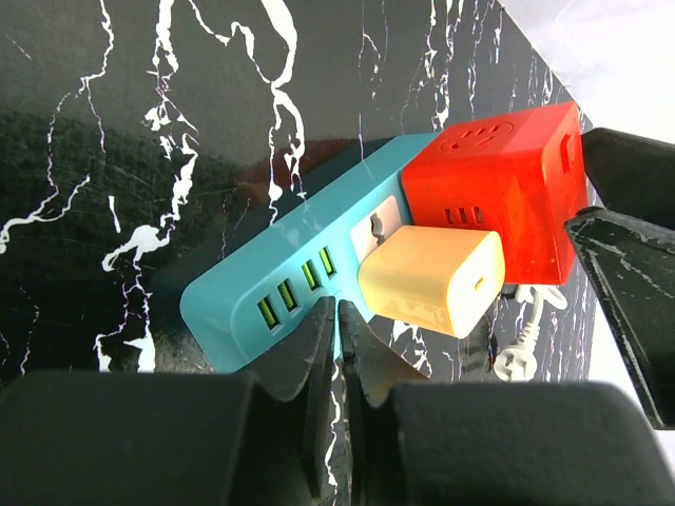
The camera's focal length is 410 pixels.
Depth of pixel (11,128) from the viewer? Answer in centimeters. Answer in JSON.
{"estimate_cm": 10.5}
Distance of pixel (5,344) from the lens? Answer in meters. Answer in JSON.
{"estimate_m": 0.108}
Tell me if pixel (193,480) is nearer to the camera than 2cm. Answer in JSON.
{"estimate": false}
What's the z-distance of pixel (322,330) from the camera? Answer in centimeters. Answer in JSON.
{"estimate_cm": 11.4}
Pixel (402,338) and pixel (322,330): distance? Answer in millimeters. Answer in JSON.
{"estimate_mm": 149}
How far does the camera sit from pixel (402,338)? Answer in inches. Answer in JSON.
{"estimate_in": 10.0}
